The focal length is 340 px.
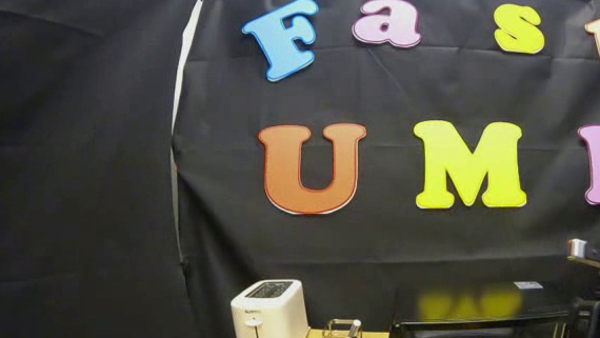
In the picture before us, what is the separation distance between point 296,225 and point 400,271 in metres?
0.317

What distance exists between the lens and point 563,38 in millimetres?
798

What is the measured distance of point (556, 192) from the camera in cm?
73.7

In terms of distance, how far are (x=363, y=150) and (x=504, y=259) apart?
1.708 feet

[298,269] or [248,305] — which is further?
[298,269]

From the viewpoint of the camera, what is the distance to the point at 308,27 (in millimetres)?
1033

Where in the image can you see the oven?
(461,334)

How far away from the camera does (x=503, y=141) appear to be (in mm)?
828

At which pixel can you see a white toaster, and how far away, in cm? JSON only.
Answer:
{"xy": [270, 320], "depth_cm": 56.7}

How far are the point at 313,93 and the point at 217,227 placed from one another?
0.525 metres

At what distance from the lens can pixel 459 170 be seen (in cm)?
84.5

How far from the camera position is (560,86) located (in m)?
0.786

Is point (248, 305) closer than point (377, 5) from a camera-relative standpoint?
Yes

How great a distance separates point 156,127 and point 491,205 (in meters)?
0.970

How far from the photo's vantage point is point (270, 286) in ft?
2.254

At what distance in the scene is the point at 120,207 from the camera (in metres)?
0.778

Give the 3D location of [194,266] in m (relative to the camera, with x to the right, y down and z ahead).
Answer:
(-0.331, 0.314, 0.943)

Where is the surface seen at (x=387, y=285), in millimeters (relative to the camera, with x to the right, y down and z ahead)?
(227, 350, 816)

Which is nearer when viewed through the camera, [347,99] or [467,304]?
[467,304]
